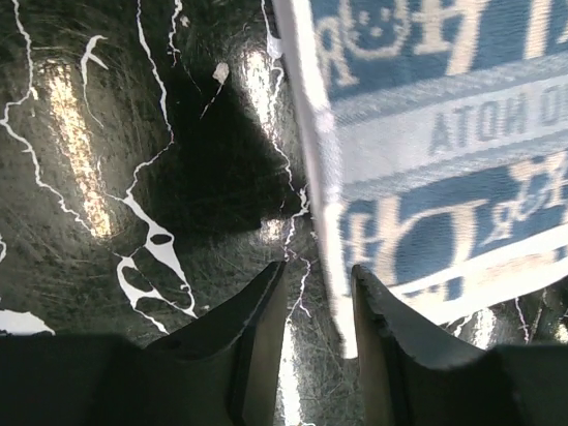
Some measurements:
Relative to where the hand is now, is the cloth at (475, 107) left or right?
Options: right | left
Answer:
right
What's the approach-axis offset to the cloth from the fingertips?
Options: 45 mm | 92 mm | 65 mm
Answer:
65 mm
